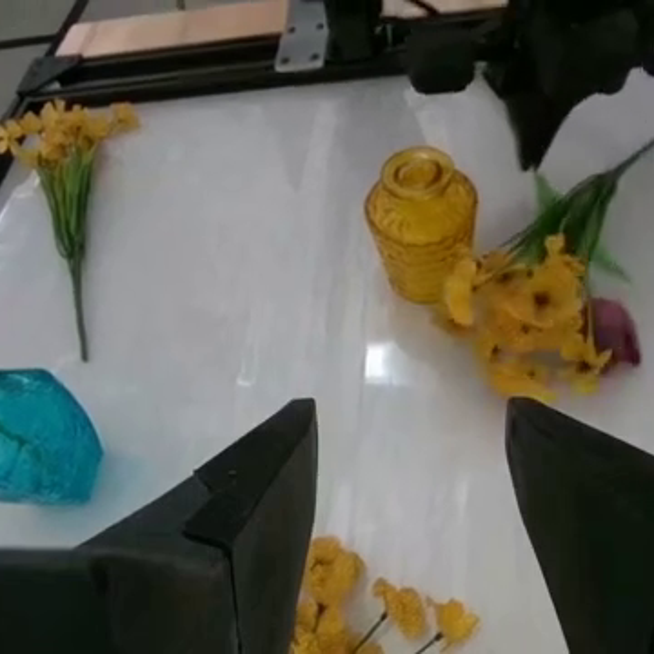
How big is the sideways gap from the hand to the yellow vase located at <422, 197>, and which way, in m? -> right: 0.028 m
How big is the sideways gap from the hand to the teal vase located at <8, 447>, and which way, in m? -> left: 0.202 m
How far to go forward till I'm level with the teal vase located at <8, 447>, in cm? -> 18.2 cm
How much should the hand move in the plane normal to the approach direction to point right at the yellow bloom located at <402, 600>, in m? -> right: 0.013 m and down: 0.181 m
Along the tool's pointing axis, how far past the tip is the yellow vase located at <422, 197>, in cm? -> 26.1 cm
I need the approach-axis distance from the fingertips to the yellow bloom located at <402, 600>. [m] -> 0.145 m
